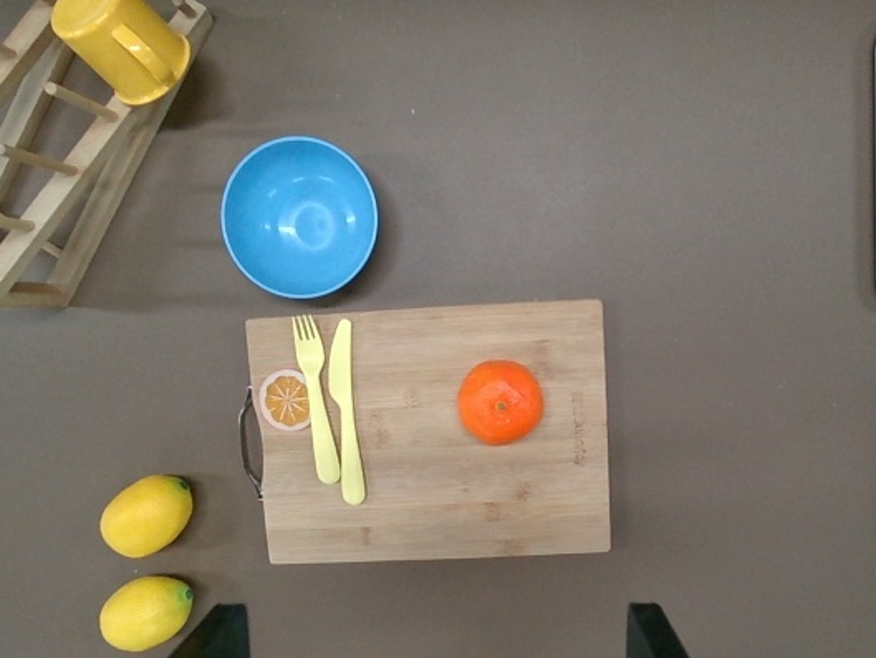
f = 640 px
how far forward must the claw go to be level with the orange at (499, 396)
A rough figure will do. 37cm
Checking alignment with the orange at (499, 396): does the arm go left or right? Right
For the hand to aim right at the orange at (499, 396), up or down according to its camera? Up
